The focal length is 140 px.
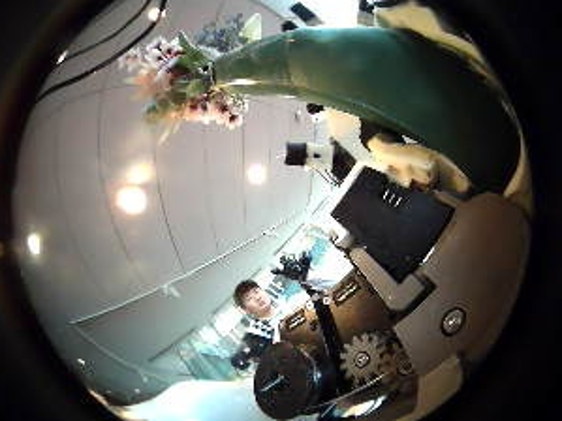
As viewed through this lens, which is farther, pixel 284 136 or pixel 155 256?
pixel 284 136

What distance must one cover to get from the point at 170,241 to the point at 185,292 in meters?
0.895

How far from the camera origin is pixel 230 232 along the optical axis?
2.036 metres

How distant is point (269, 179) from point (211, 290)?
211.6 cm

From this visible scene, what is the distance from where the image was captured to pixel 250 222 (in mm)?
2332

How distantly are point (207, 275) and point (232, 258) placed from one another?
0.474m

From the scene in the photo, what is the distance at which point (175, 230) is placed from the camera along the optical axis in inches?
53.51

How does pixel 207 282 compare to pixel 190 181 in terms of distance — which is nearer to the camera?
pixel 190 181

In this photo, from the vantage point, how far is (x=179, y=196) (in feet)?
4.280

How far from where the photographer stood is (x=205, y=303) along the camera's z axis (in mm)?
1959

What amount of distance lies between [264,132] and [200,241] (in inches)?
71.95

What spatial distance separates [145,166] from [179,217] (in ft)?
2.155

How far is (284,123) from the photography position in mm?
2271

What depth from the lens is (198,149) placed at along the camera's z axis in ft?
4.316

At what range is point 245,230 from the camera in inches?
89.62

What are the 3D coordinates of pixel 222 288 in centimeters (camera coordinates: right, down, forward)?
(-99.9, 137.7, 218.3)

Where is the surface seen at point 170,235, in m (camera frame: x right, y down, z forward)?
(-1.241, 0.299, 1.315)

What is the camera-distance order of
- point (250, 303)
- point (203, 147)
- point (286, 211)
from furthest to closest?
point (286, 211) → point (203, 147) → point (250, 303)

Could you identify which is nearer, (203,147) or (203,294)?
(203,147)

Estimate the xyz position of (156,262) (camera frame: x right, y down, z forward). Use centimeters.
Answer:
(-142.2, 61.9, 123.2)

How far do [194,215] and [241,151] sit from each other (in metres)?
1.028

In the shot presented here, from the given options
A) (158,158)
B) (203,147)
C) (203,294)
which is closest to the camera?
(158,158)

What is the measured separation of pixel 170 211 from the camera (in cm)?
125.8
